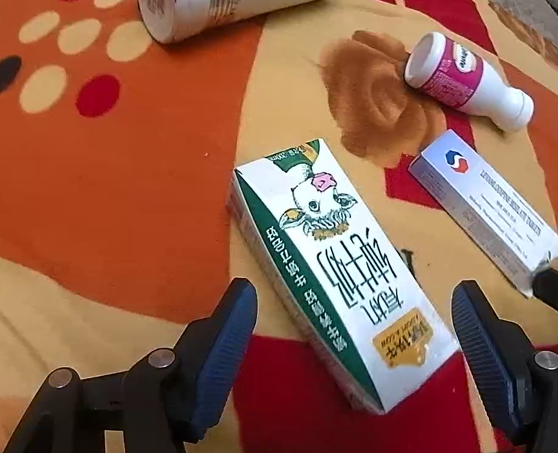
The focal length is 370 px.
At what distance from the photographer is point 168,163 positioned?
0.625ft

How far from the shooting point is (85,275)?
0.515 feet

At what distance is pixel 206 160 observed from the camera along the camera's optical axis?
7.77 inches

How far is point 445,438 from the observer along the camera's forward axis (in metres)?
0.160

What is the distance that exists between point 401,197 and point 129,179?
0.519 ft

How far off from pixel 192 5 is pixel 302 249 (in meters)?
0.157

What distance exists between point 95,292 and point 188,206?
0.064m

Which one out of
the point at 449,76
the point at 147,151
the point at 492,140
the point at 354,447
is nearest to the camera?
the point at 354,447

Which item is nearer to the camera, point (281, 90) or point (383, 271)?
point (383, 271)

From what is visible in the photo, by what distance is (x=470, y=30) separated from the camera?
351 mm

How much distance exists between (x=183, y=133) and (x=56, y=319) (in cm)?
11.9

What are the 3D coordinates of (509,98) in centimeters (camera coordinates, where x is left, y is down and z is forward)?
(-18.2, -10.3, 24.4)

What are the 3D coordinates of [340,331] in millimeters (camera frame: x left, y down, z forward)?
(-23, 42, 141)

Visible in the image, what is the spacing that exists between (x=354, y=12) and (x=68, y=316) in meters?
0.319

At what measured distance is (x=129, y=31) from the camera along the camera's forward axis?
220mm

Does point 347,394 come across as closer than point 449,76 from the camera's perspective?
Yes

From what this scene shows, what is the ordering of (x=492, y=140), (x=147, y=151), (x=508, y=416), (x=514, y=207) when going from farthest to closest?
(x=492, y=140), (x=514, y=207), (x=147, y=151), (x=508, y=416)

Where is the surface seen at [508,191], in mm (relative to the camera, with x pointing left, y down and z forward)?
(-157, -23, 219)

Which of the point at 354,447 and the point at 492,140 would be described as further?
the point at 492,140

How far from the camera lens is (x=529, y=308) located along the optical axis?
0.207 metres

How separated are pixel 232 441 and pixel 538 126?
383mm

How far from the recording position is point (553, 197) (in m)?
0.263

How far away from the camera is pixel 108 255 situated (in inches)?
6.44
